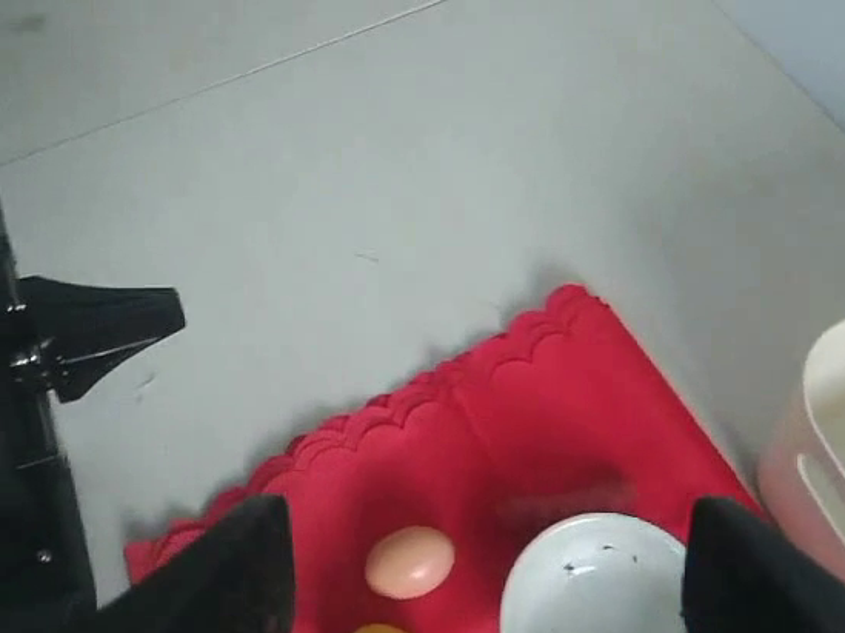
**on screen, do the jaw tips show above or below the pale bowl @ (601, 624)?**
Above.

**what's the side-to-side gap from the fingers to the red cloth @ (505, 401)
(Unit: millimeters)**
18 millimeters to the right.

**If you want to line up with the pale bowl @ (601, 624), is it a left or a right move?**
Right.

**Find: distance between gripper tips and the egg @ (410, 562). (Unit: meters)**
Around 0.373 meters.

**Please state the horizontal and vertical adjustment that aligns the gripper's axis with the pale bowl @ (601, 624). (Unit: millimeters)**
74 millimeters to the right / 263 millimeters down.

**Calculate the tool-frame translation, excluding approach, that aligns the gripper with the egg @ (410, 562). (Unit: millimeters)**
45 millimeters to the left / 223 millimeters down.

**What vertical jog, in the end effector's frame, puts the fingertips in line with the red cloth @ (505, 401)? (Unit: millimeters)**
166 millimeters down.

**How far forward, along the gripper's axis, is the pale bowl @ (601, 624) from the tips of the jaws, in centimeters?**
Around 28.6 centimeters.

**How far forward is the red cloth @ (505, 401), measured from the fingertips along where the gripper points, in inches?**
Around 16.0 inches.

